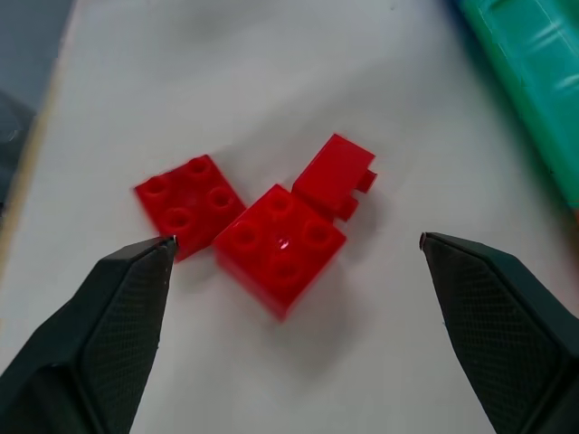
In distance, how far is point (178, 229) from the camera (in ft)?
0.436

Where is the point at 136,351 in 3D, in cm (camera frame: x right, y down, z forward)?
(-3.1, 2.8, 7.4)

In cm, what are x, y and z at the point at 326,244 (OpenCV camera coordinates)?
(1.5, 1.0, 12.6)

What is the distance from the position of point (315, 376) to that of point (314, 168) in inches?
3.17

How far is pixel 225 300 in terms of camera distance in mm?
143

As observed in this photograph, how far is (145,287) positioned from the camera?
3.16 inches

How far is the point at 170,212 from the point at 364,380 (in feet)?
0.317

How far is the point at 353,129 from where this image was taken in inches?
7.10

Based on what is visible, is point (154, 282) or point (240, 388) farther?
point (240, 388)

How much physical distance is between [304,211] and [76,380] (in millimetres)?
90

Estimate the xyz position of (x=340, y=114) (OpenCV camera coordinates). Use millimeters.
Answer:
(29, -53, 185)

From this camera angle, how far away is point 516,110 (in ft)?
0.609

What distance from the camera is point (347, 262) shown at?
0.492ft

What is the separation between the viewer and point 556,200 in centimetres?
16.7

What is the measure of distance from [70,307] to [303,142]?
133 millimetres

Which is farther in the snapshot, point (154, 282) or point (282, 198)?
point (282, 198)

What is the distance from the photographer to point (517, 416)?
0.065 meters

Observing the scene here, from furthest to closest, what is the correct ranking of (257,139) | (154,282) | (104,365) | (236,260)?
(257,139)
(236,260)
(154,282)
(104,365)

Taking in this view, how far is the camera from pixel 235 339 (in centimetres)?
13.7

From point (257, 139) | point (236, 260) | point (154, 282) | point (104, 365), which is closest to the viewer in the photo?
point (104, 365)

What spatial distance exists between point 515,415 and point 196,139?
157 mm

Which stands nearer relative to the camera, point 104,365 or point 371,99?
point 104,365
